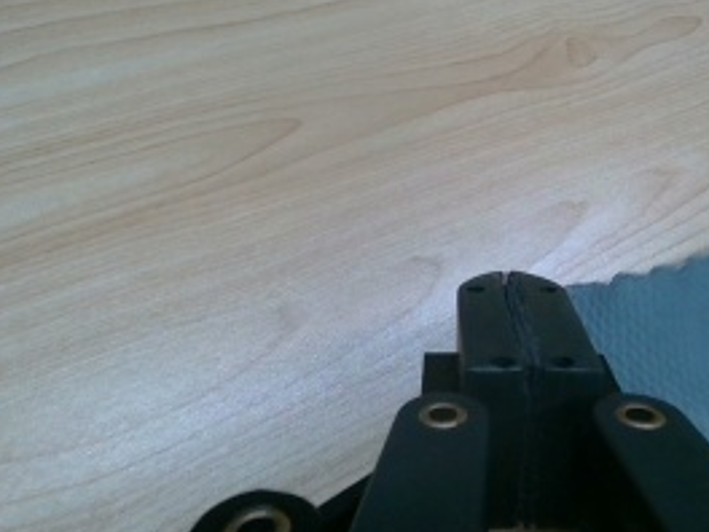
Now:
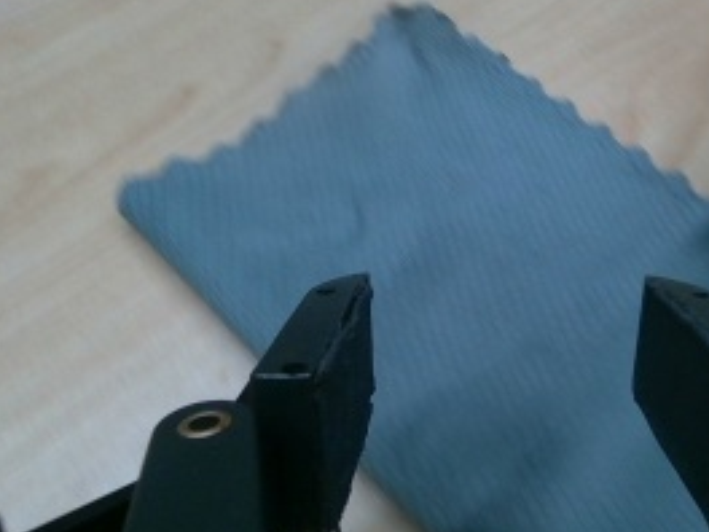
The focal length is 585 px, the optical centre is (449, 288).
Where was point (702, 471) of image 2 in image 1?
on the gripper
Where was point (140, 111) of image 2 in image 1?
out of view
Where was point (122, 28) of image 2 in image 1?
[697, 55]
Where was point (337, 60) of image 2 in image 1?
out of view
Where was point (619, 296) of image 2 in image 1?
out of view
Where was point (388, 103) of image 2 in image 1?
out of view
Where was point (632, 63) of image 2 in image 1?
out of view
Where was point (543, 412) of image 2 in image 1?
out of view
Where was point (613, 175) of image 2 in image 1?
out of view
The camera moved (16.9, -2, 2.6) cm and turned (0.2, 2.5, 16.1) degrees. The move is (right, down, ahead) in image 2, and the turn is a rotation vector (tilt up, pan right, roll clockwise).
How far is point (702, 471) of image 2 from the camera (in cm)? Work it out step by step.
Match in image 1: it moves with the camera, so can't triangulate
Depth by eye ~ 7.7 cm
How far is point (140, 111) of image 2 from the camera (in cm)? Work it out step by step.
Match in image 1: out of view, so can't triangulate
Depth by eye ~ 18.0 cm
